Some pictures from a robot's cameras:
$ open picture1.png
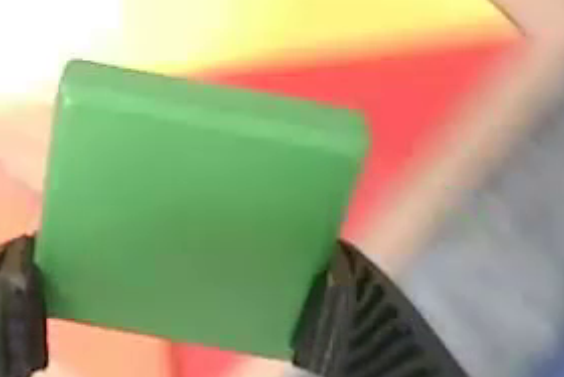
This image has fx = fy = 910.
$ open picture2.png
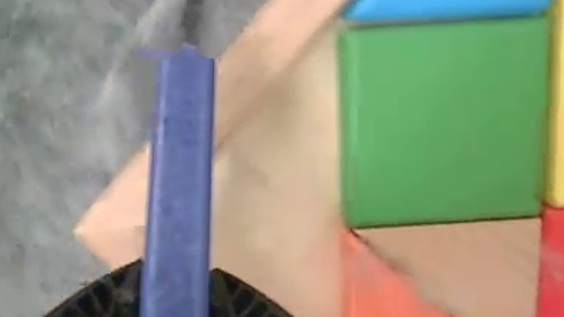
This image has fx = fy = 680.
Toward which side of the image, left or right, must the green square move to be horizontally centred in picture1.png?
right
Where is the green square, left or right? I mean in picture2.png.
right
